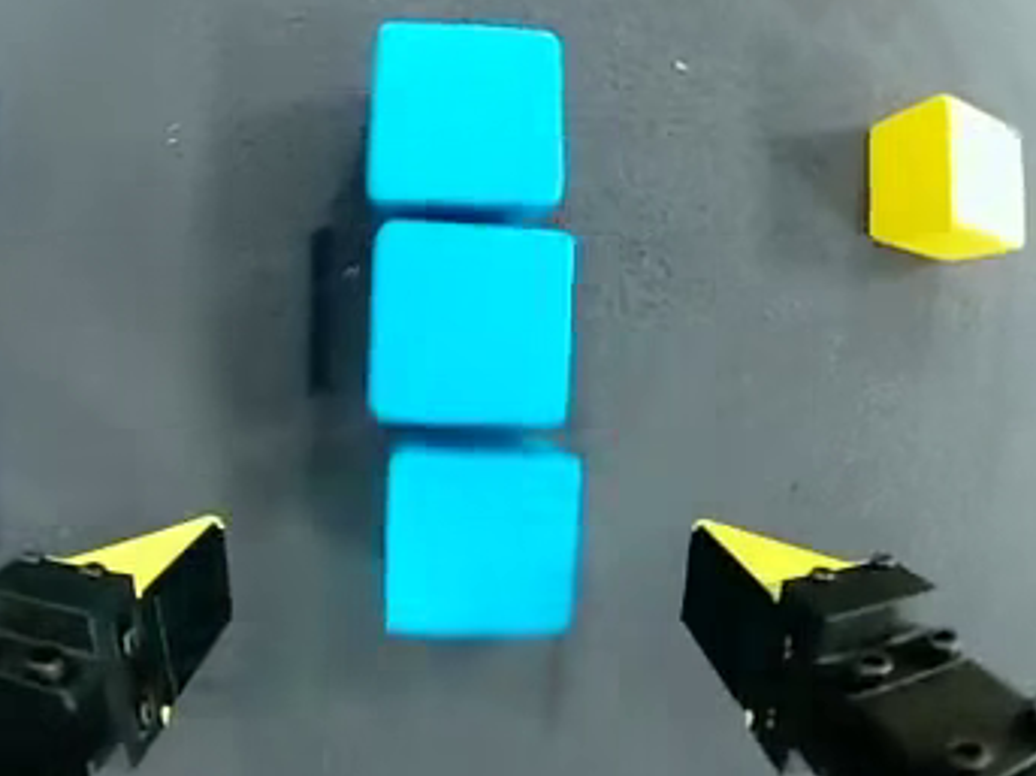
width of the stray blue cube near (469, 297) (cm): 3.0
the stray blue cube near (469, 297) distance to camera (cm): 9.5
